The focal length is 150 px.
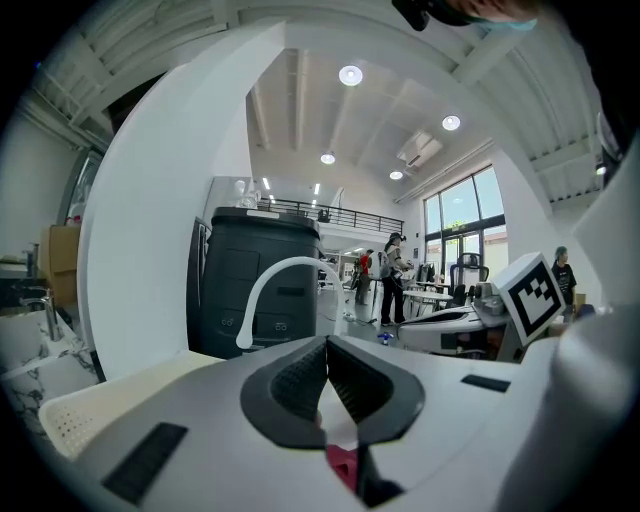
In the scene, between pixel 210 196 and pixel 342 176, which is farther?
pixel 342 176

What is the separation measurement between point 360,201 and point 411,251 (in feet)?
9.75

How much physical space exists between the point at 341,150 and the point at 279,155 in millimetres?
2399

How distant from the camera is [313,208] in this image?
5930 mm

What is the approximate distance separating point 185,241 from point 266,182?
242.58 inches

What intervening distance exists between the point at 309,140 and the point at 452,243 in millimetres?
6266

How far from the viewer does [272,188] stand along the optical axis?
217.75 inches

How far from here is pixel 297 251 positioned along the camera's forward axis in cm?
64.9

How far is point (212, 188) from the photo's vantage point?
5.250 ft

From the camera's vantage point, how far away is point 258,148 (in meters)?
4.93

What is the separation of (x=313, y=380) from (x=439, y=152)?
6.64m

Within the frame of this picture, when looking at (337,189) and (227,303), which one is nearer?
(227,303)

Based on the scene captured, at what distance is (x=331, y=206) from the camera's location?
19.508 ft

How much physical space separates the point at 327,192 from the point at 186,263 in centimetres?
607.2

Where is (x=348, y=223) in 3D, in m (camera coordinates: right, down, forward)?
(1.037, -1.483, 5.995)

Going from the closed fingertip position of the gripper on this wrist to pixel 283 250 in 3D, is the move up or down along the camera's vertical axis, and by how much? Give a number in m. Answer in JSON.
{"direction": "up", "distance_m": 0.093}

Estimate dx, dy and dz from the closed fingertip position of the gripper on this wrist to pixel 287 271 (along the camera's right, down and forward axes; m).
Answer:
(-0.157, -0.004, 0.514)

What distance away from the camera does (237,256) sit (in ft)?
1.90

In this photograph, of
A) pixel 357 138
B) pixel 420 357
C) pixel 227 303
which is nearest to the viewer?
pixel 420 357

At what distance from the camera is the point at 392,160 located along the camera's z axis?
4.89m

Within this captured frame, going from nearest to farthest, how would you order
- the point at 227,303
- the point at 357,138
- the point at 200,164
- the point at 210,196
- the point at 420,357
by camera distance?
the point at 420,357 < the point at 200,164 < the point at 227,303 < the point at 210,196 < the point at 357,138

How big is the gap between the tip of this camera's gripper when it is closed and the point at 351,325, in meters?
2.37

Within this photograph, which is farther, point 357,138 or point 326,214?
point 326,214

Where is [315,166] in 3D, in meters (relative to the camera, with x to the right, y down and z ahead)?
(-0.291, -3.653, 5.342)

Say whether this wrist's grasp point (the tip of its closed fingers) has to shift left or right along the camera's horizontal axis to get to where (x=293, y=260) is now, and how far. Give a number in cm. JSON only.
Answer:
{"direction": "left", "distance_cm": 6.3}

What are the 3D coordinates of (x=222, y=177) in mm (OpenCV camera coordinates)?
(-1333, -1097, 1645)

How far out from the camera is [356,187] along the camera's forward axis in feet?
18.90
